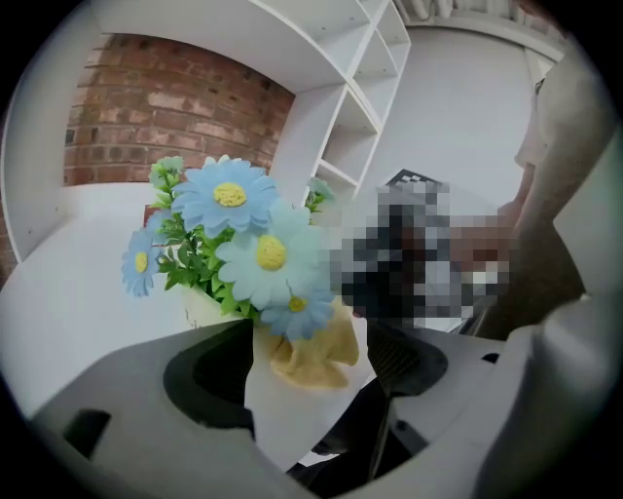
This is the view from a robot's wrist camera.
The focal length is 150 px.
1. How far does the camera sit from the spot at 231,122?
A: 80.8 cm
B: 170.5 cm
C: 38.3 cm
C
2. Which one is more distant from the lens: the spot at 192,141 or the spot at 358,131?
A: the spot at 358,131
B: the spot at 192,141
A
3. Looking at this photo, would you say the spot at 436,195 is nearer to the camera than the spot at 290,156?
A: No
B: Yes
B
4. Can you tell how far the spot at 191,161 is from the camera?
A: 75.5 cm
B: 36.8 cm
B
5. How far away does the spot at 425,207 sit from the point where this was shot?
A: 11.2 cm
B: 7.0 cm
A
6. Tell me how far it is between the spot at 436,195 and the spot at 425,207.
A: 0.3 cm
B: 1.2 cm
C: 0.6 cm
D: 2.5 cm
D
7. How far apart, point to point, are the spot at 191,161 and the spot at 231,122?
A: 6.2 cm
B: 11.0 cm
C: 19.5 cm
C
